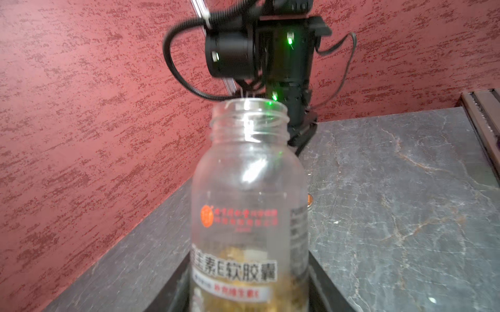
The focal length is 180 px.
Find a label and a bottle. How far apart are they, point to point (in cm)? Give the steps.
Label: pixel (242, 294), depth ≈ 5.4 cm
Bottle: pixel (268, 286), depth ≈ 5.5 cm
Gap across the image ≈ 0.8 cm
Depth gap = 5.5 - 5.4 = 0.1 cm
Total distance = √(gap across the image² + depth gap²) = √(0.8² + 0.1²) = 0.8 cm
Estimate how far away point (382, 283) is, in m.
0.210
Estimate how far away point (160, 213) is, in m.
0.540
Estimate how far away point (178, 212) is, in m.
0.502
